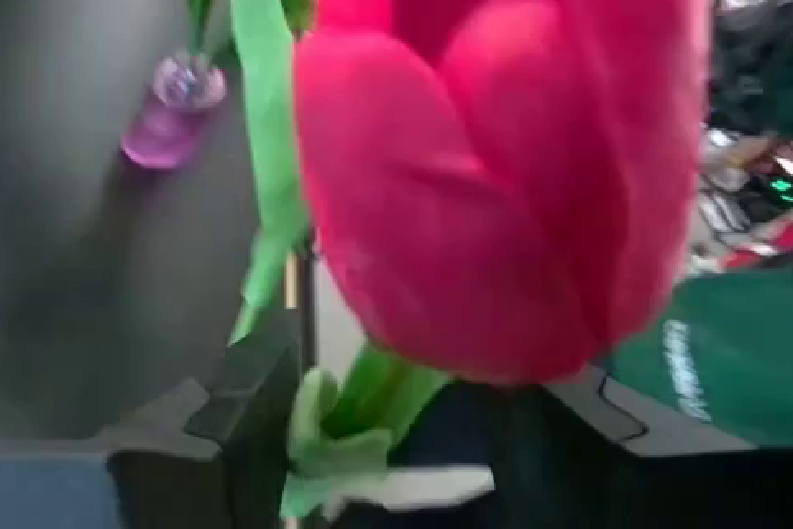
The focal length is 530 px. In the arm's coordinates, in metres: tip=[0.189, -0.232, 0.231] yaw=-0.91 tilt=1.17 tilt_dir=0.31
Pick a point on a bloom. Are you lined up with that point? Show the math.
Bloom: at (486, 184)
Where the gripper would land if lowered straight down: (48, 525)
Offset right in the picture ≈ -0.028 m, after correcting for the viewing angle (in raw pixels, the point is right of the landing spot)
Offset up in the picture ≈ -0.013 m, after correcting for the viewing angle (in raw pixels, the point is above the landing spot)
Picture right, in the arm's axes = (cos(yaw), sin(yaw)) = (cos(-0.91), sin(-0.91)) = (0.614, -0.790)
Picture up, in the arm's axes = (-sin(yaw), cos(yaw)) = (0.790, 0.614)
Move = offset right × picture right + offset up × picture up = -0.028 × (0.614, -0.790) + (-0.013) × (0.790, 0.614) = (-0.027, 0.014) m
New position = tip + move = (0.189, -0.232) + (-0.027, 0.014) = (0.162, -0.218) m
Length of the move = √((-0.027)² + 0.014²) = 0.030 m
Lined up (within 0.02 m)? 0.030 ≥ 0.02, so no
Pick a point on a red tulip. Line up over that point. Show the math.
Red tulip: at (511, 151)
Where the gripper would land if lowered straight down: (48, 525)
Offset right in the picture ≈ -0.028 m, after correcting for the viewing angle (in raw pixels, the point is right of the landing spot)
Offset up in the picture ≈ -0.011 m, after correcting for the viewing angle (in raw pixels, the point is above the landing spot)
Picture right, in the arm's axes = (cos(yaw), sin(yaw)) = (cos(-0.91), sin(-0.91)) = (0.614, -0.790)
Picture up, in the arm's axes = (-sin(yaw), cos(yaw)) = (0.790, 0.614)
Move = offset right × picture right + offset up × picture up = -0.028 × (0.614, -0.790) + (-0.011) × (0.790, 0.614) = (-0.026, 0.015) m
New position = tip + move = (0.189, -0.232) + (-0.026, 0.015) = (0.163, -0.217) m
Length of the move = √((-0.026)² + 0.015²) = 0.030 m
Lined up already (within 0.02 m)? 0.030 ≥ 0.02, so no
